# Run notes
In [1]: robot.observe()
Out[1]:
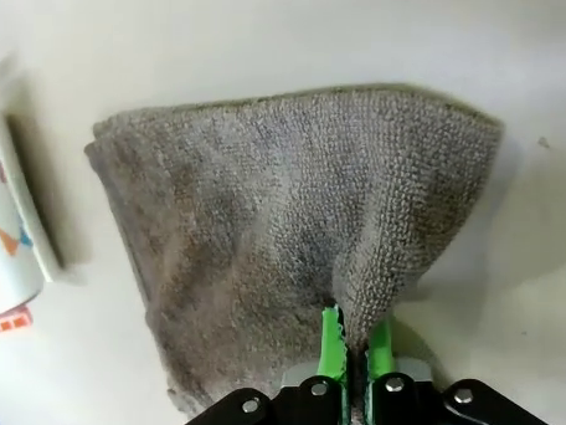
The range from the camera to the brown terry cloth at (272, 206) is 0.146 m.
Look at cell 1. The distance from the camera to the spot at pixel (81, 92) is 0.190 m.
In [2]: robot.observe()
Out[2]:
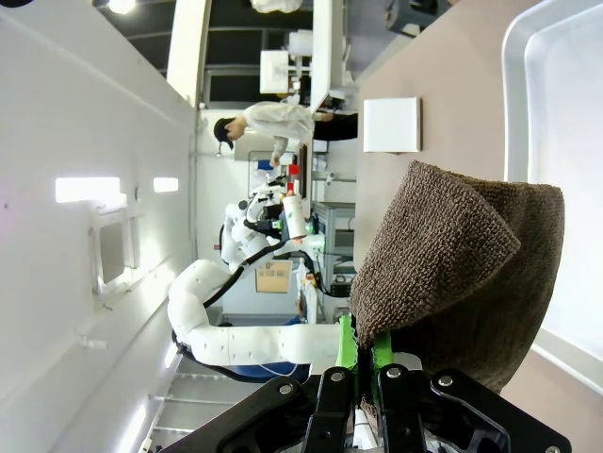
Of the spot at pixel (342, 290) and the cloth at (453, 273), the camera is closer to the cloth at (453, 273).
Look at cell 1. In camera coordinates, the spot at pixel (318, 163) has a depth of 0.133 m.
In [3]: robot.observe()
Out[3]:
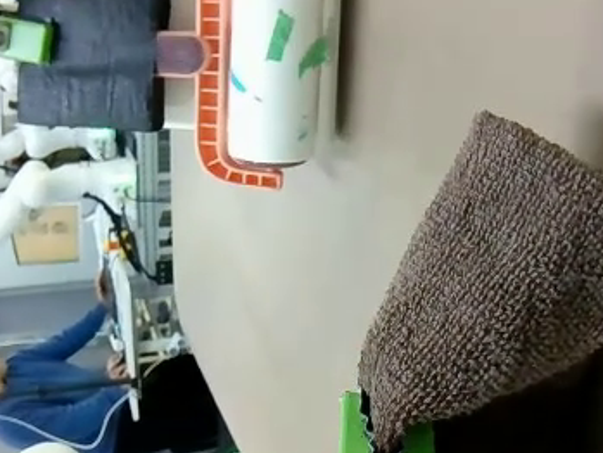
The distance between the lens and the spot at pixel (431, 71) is 0.244 m.
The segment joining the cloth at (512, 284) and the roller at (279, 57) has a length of 0.192 m.
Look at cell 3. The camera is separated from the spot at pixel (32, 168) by 1.921 m.
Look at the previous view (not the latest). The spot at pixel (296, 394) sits 0.095 m from the camera.
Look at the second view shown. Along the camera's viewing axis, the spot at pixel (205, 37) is 5.068 m out.
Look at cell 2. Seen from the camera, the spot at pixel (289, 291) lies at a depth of 3.423 m.
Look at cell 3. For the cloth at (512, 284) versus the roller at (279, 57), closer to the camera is the cloth.
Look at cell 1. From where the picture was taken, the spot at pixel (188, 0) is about 0.147 m away.
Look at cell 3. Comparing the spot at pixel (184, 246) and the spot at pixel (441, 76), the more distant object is the spot at pixel (184, 246).
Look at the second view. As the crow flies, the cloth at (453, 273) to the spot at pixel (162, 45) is 6.176 m.
